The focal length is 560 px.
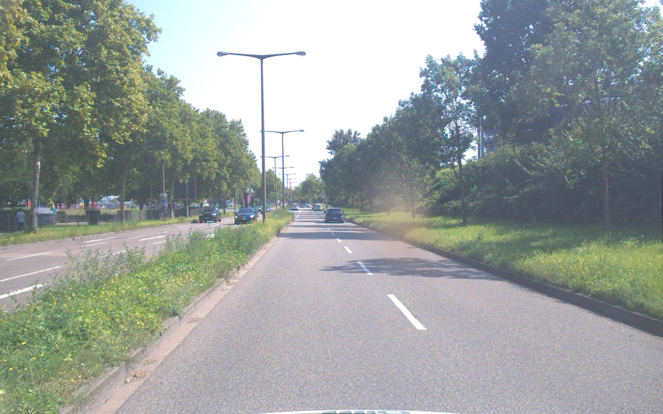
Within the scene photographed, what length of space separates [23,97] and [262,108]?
42.8 ft

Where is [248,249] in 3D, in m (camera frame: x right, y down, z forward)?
(-2.36, 1.18, 14.89)

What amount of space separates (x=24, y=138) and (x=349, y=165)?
173 feet

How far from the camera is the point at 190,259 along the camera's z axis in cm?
1178

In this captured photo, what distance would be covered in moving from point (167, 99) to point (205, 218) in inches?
744

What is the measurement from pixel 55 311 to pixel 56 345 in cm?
119

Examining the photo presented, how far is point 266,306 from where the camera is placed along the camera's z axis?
28.5 feet

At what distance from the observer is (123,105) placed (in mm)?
28166

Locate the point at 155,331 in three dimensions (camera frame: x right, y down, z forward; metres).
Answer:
(-1.97, 1.32, 6.06)

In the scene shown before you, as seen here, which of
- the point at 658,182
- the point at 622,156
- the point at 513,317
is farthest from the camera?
the point at 622,156

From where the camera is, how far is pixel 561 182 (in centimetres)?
2339

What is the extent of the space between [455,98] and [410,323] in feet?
77.5

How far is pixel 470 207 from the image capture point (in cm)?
3815

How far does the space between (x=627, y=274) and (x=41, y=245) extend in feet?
82.7

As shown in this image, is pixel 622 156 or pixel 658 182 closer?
pixel 658 182

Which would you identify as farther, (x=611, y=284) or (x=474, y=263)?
(x=474, y=263)

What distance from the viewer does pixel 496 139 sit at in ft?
132

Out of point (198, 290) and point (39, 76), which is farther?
point (39, 76)

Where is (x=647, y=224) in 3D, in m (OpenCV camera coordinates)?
(10.28, 0.67, 18.47)

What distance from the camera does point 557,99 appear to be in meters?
18.3

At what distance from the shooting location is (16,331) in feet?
16.6

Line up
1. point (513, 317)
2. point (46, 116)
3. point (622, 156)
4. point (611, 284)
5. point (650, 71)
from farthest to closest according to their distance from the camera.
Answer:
point (46, 116) → point (622, 156) → point (650, 71) → point (611, 284) → point (513, 317)

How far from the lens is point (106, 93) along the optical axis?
28139 millimetres
